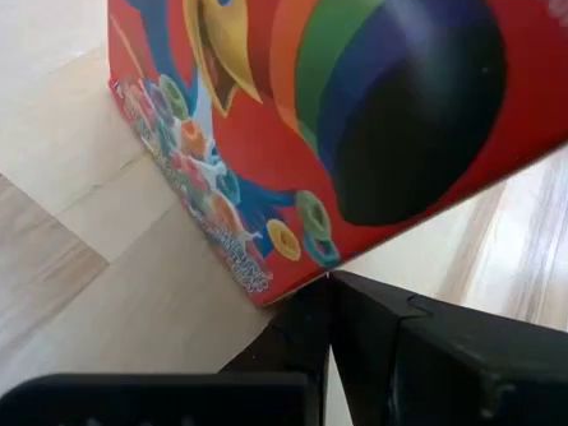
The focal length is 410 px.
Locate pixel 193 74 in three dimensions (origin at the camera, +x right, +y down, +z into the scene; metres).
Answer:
(-0.018, -0.028, 0.083)

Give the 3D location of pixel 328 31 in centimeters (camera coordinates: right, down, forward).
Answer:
(0.6, -2.4, 5.5)

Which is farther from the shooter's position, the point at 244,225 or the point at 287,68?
the point at 244,225

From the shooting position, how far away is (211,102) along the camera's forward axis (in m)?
0.083

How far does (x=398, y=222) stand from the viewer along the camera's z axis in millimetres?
61

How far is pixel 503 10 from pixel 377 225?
1.30 inches

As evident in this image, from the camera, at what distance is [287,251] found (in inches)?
3.46

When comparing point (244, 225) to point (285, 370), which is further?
point (244, 225)

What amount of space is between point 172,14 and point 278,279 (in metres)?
0.060

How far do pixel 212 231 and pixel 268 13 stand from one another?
6.4 cm

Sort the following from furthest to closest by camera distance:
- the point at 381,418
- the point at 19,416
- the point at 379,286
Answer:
the point at 379,286, the point at 381,418, the point at 19,416

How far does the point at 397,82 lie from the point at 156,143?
80mm

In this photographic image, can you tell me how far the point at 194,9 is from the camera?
7.3 centimetres

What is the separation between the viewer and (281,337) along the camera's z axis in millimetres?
68

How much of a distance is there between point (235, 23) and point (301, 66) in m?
0.015

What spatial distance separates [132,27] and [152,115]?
0.071 ft

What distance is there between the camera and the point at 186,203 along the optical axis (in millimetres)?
117

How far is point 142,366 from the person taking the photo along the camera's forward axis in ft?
0.324

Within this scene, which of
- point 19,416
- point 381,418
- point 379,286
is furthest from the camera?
point 379,286

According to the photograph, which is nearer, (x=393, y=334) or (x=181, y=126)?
(x=393, y=334)

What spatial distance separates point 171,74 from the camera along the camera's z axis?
90 millimetres

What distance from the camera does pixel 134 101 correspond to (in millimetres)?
112

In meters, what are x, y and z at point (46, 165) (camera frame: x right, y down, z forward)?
(-0.063, -0.013, 0.109)
